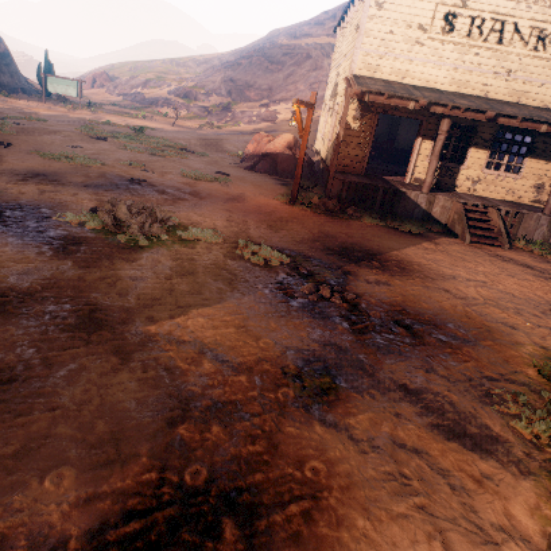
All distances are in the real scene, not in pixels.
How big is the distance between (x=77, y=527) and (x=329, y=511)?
70.1 inches

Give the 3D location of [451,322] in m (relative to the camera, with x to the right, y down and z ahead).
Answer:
(2.85, 0.75, 7.13)

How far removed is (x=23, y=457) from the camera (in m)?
3.24

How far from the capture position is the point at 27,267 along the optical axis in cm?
596

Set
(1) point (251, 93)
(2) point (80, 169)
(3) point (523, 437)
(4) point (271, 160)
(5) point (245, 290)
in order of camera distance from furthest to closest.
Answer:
(1) point (251, 93) > (4) point (271, 160) > (2) point (80, 169) > (5) point (245, 290) > (3) point (523, 437)

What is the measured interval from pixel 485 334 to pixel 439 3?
12.0 metres

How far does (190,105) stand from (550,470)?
48.0m

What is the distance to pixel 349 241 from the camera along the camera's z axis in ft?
35.1

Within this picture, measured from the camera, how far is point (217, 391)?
14.4 ft

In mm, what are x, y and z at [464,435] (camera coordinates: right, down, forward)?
(1901, 1611, 4500)

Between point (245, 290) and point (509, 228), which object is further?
point (509, 228)

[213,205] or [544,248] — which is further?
[544,248]

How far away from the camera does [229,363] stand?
4.88 meters

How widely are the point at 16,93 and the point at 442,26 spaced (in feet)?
111

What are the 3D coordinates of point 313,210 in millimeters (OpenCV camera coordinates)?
(1132, -2009, 13167)

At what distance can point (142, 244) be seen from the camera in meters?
7.68

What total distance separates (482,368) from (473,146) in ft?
38.6

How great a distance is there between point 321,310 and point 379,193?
27.9 feet

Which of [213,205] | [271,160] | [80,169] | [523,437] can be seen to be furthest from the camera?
[271,160]

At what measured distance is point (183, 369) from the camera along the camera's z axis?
4627mm

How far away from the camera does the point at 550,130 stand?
13.0m

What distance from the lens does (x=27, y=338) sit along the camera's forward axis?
461 centimetres

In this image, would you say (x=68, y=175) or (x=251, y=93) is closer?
(x=68, y=175)
